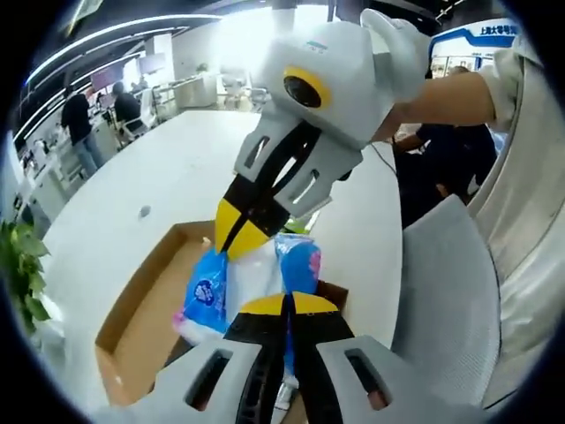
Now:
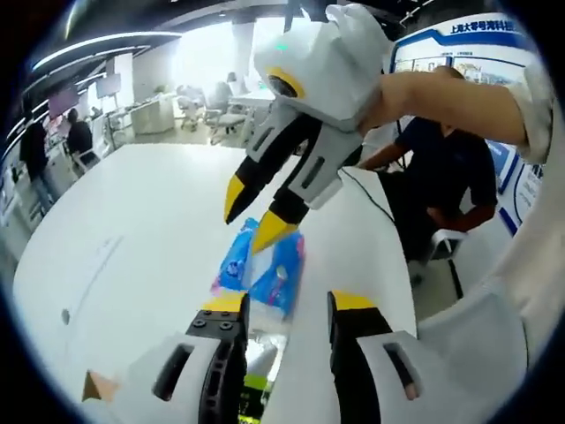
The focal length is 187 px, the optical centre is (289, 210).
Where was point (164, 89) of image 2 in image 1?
[207, 67]
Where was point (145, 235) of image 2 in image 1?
[229, 159]
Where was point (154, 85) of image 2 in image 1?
[196, 63]
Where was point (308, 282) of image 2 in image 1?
[335, 187]
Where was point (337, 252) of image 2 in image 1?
[354, 178]
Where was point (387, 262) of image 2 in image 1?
[386, 190]
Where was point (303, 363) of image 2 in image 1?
[328, 223]
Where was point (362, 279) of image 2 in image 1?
[368, 193]
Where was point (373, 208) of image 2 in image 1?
[383, 163]
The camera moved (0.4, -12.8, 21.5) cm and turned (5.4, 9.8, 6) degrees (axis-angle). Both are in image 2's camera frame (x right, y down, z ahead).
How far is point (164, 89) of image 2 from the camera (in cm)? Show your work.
Same point in image 1: (207, 67)
Lens distortion: too large to triangulate
Estimated depth ≈ 298.0 cm
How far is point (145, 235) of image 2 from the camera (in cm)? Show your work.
Same point in image 1: (229, 159)
Lens distortion: too large to triangulate
Estimated depth ≈ 28.4 cm
